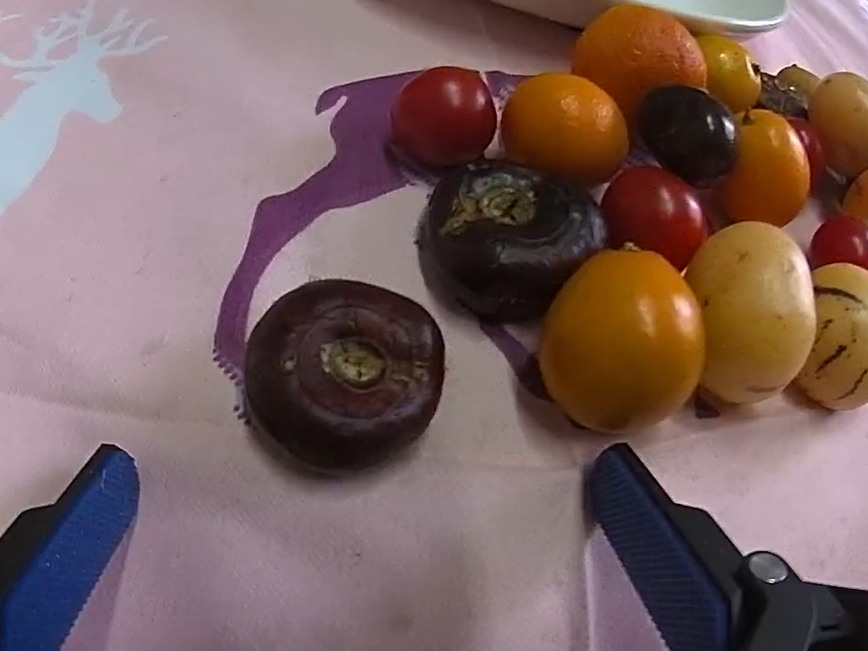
Q: Can you tell me if the dark fruit located at (343, 359) is too wide for a gripper that opens to 20mm? True or false?
A: true
Q: Is the small red tomato located at (443, 111) down or up from the dark fruit located at (343, 359), going by the image?
A: up
